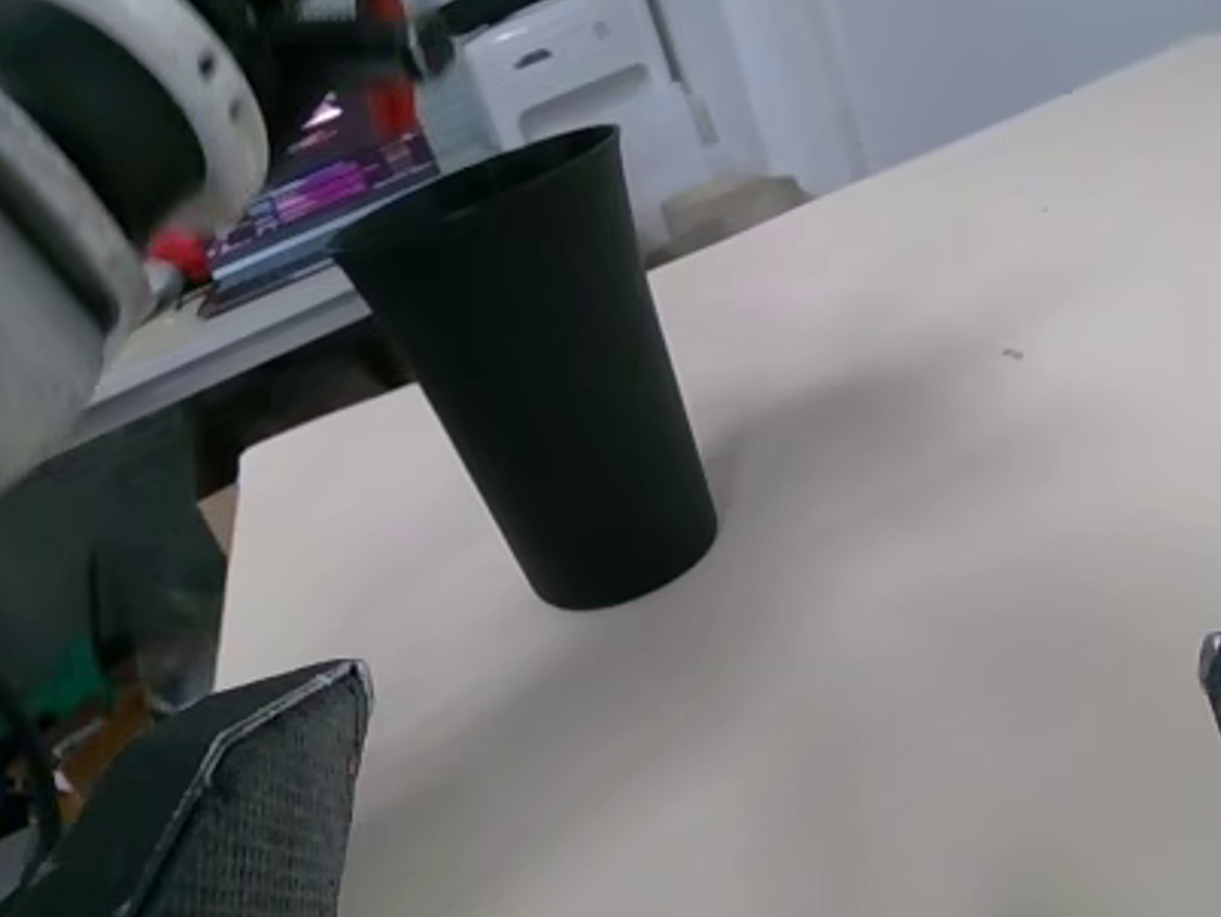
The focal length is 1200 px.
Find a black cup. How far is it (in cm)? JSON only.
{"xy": [533, 356], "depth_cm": 30.1}
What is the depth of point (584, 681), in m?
0.312
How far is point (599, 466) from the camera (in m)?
0.320
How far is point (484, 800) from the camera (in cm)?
28.1
